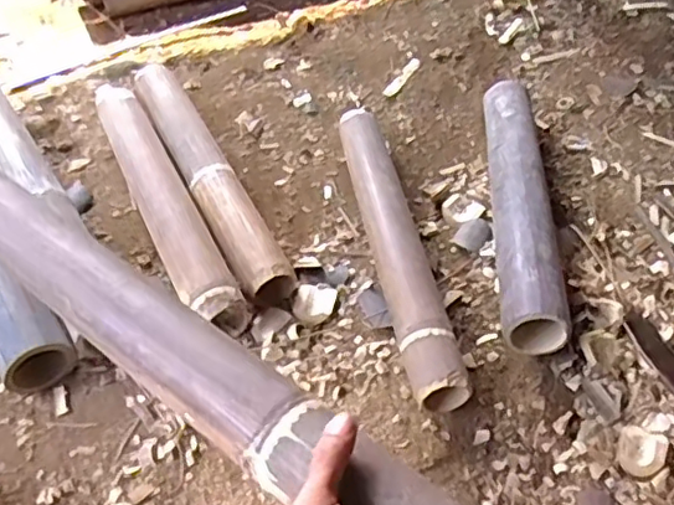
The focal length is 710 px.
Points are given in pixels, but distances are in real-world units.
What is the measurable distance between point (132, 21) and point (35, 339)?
70.8 cm

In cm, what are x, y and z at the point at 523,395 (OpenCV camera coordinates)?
(20.4, 15.7, 75.8)

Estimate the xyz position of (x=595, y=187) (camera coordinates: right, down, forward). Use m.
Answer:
(0.363, -0.091, 0.962)

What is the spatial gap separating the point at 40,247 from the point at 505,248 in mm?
492

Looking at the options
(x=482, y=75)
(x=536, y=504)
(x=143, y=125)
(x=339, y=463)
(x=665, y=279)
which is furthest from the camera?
(x=482, y=75)

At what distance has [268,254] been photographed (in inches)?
33.02

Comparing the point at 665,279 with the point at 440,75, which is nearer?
the point at 665,279

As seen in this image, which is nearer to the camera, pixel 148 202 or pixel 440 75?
pixel 148 202

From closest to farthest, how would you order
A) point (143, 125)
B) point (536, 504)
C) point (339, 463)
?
1. point (339, 463)
2. point (536, 504)
3. point (143, 125)

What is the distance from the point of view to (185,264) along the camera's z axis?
835 mm

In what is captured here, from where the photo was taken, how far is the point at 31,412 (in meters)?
0.787

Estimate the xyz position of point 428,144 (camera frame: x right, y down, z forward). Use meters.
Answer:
(0.140, -0.164, 1.060)

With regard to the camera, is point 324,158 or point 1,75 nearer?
point 324,158

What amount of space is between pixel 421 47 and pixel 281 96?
268 millimetres

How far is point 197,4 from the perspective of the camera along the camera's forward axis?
1320 millimetres

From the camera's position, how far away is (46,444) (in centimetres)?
75.9

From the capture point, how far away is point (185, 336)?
52.1 cm

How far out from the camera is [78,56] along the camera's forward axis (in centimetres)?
122.8

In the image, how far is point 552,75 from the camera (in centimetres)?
115.7

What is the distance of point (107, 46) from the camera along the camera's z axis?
1239 millimetres

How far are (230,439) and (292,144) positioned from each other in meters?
0.662

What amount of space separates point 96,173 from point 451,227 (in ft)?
1.671

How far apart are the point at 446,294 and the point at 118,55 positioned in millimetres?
719
